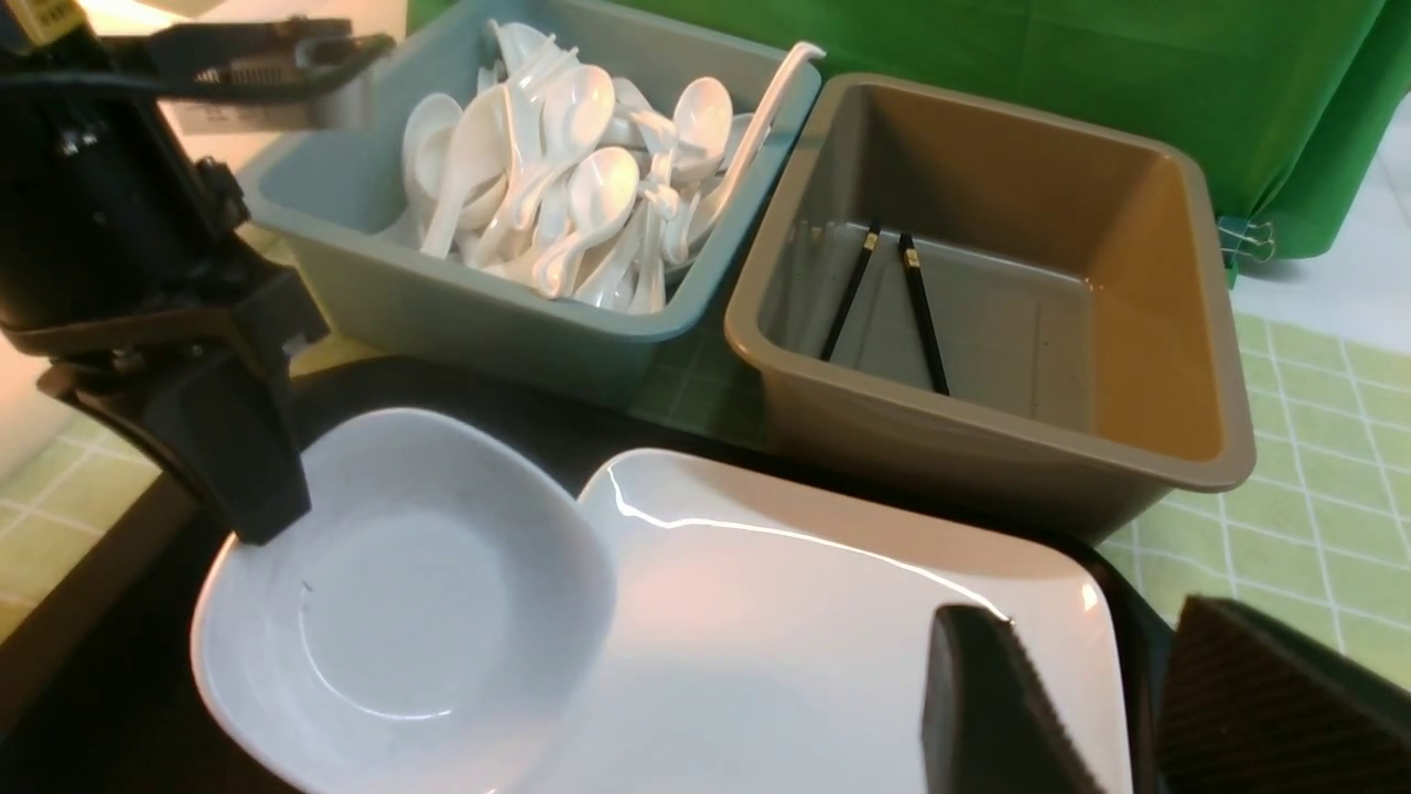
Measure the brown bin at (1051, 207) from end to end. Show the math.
Real span ~ 23.0 cm
Edges: (751, 248), (1241, 373)
Span in the image = sqrt((1241 - 751)**2 + (373 - 248)**2) = 506 px
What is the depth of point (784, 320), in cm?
51.5
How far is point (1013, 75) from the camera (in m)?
0.61
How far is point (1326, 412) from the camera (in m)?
0.59
